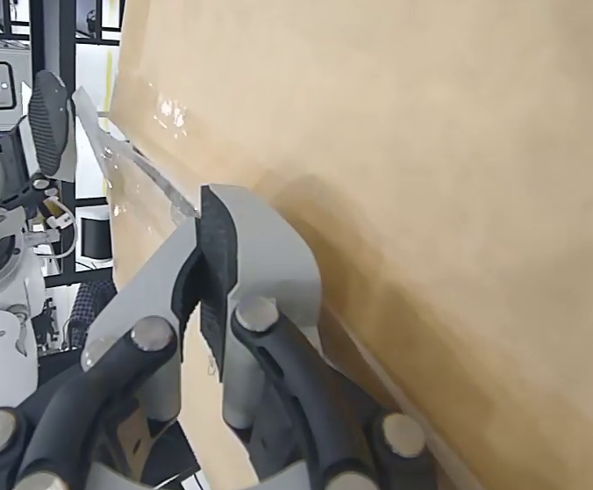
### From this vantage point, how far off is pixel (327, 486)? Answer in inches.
2.3

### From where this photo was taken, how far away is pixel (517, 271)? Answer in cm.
8.0

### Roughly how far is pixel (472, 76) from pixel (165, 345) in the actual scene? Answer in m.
0.075

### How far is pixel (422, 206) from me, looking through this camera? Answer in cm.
9.1

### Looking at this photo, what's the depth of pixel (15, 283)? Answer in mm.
296

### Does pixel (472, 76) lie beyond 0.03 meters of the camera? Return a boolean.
true

